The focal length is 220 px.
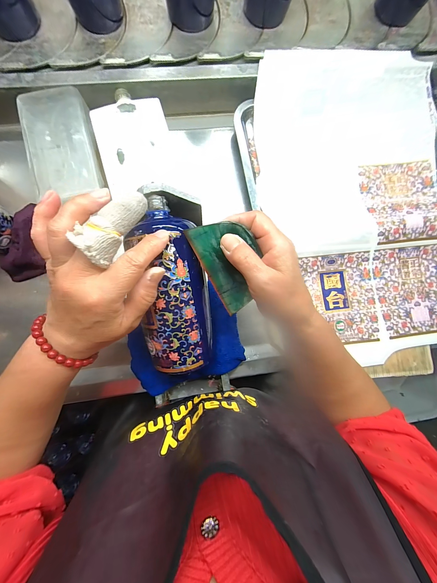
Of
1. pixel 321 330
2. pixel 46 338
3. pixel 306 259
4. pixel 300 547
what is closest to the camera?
pixel 300 547

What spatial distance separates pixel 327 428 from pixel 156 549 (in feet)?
0.566

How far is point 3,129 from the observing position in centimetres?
40.7

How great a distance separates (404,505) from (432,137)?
53.3cm

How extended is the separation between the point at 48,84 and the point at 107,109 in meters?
0.098

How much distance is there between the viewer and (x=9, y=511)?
0.659 feet

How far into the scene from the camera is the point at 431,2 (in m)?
0.412

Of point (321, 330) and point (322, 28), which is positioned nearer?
point (321, 330)

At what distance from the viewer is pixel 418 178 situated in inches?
15.38

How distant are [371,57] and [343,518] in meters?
0.622

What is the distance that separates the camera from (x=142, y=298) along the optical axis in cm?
19.4

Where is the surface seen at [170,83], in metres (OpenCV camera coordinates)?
(-0.076, -0.330, 0.355)

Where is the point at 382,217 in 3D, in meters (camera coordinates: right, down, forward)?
(0.263, -0.119, 0.360)

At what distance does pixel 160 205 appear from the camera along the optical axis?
0.241 metres

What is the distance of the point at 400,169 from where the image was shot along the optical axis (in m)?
0.389

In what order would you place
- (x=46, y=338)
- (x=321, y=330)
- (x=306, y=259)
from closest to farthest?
(x=46, y=338) < (x=321, y=330) < (x=306, y=259)

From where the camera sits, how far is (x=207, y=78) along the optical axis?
1.175 feet

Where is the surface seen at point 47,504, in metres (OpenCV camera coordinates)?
(-0.172, 0.213, 0.225)

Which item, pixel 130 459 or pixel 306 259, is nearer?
pixel 130 459

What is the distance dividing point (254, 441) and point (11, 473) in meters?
0.243

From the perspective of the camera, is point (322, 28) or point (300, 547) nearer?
point (300, 547)

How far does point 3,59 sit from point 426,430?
222.7 cm

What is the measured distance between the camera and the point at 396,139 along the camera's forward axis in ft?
1.267
